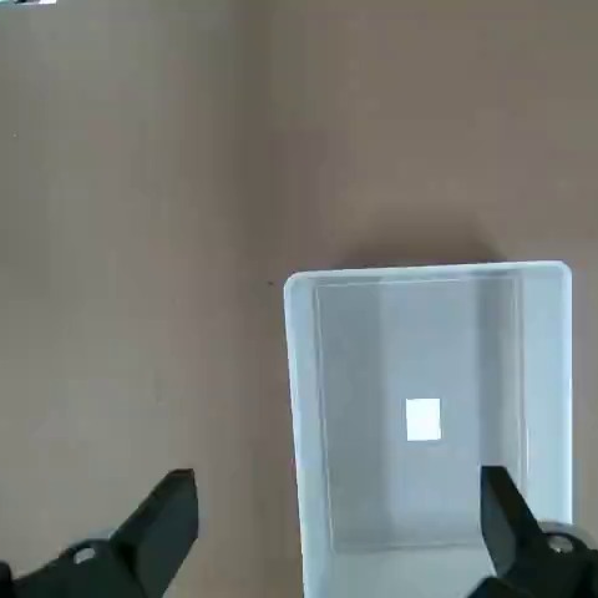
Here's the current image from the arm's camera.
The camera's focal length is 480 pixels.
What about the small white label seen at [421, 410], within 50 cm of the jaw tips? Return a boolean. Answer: true
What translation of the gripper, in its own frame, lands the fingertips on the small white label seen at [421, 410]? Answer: right: 6.3 cm, down: 10.2 cm, forward: 34.5 cm
